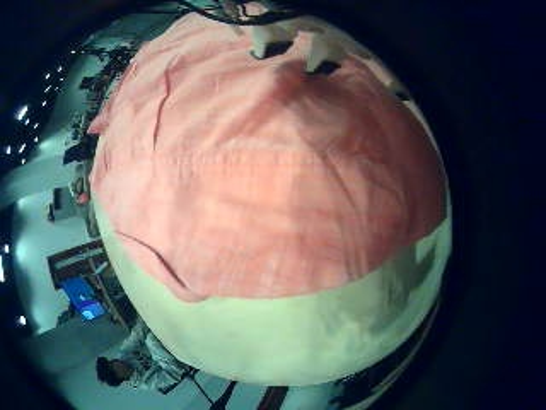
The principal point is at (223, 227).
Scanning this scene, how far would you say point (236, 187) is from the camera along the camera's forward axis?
0.239 feet

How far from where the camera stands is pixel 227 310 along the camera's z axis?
0.11 m

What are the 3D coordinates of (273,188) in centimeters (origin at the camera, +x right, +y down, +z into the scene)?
(2.7, -2.1, 6.4)

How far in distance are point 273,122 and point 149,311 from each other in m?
0.38

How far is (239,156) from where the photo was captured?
6.8 cm

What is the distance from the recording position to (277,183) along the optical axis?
6.2 centimetres

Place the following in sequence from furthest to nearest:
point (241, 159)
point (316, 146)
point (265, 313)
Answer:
point (265, 313), point (241, 159), point (316, 146)

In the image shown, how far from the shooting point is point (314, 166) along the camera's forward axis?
0.05m

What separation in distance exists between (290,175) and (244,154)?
2.8 cm

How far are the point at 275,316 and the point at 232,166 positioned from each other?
0.12m

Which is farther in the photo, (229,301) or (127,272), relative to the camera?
(127,272)

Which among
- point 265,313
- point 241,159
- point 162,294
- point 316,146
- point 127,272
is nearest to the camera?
point 316,146

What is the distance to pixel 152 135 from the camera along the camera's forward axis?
87mm

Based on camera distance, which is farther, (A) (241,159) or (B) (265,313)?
(B) (265,313)

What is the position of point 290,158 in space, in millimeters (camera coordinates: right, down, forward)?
(35, -36, 56)

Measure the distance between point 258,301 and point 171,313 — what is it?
0.16m

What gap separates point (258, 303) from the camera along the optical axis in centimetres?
9.0

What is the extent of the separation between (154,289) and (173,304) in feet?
0.15

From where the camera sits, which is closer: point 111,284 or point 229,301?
point 229,301

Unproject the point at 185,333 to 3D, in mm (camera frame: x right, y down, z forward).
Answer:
(-67, 186, 176)

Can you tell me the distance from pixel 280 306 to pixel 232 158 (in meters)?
0.11

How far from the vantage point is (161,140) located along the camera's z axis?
85 millimetres

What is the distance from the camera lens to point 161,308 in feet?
0.63
